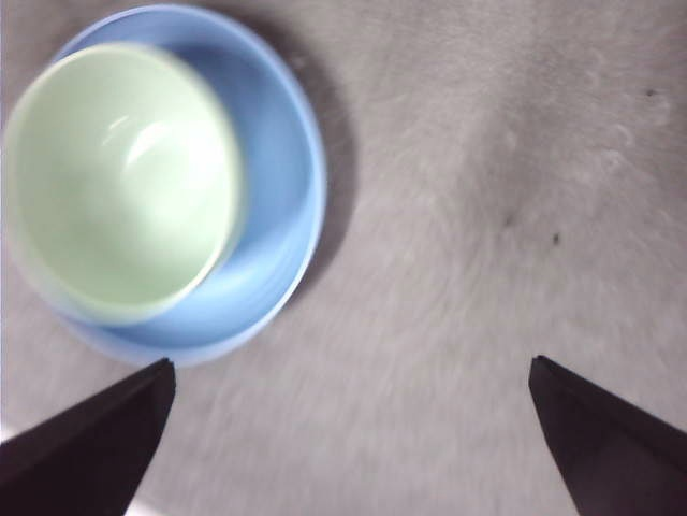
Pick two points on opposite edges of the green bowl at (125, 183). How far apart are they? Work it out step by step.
True span ≈ 13.3 cm
Edge pixels: (97, 47), (148, 316)
Span in pixels = √((148 − 97)² + (316 − 47)²) = 274 px
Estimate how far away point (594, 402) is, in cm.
9.5
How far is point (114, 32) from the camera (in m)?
0.28
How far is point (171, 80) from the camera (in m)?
0.24
